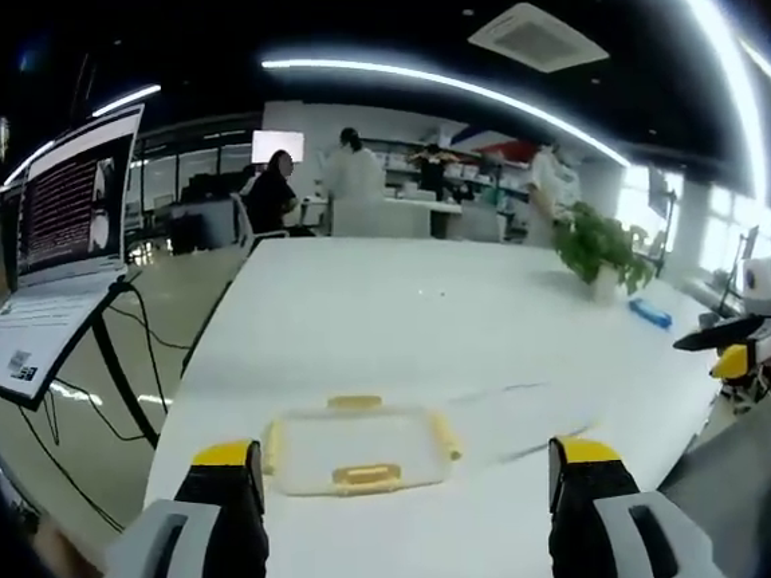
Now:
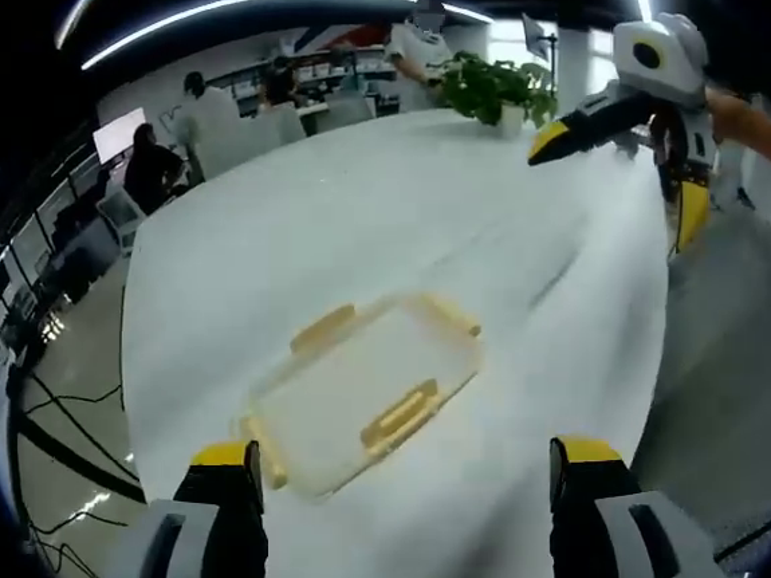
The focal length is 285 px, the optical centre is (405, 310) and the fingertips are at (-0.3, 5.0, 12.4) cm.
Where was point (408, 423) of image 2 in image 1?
[368, 484]
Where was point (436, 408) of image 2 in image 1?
[393, 488]
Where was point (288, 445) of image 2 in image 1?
[289, 454]
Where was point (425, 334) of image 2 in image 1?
[419, 441]
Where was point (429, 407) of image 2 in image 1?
[389, 483]
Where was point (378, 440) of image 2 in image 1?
[343, 482]
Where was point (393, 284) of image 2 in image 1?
[420, 397]
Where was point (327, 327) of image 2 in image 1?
[357, 403]
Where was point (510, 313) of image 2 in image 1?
[488, 456]
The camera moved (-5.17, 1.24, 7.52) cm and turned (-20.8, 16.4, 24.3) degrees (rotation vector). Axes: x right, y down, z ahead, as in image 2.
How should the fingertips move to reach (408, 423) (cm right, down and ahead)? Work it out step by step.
Same point in image 1: (368, 484)
Lens distortion: too large to triangulate
Estimated depth ≈ 17.4 cm
Right of the camera ≈ 0.2 cm
Down from the camera ≈ 7.3 cm
Offset = (right, down, depth) - fingertips = (0.2, 7.3, 17.4) - (-0.3, 5.0, 12.4) = (0.5, 2.3, 5.0) cm
Between the fingers? no
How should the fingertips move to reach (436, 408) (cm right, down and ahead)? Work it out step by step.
Same point in image 1: (393, 488)
Lens distortion: too large to triangulate
Estimated depth ≈ 18.7 cm
Right of the camera ≈ 2.1 cm
Down from the camera ≈ 6.8 cm
Offset = (right, down, depth) - fingertips = (2.1, 6.8, 18.7) - (-0.3, 5.0, 12.4) = (2.4, 1.8, 6.3) cm
Between the fingers? no
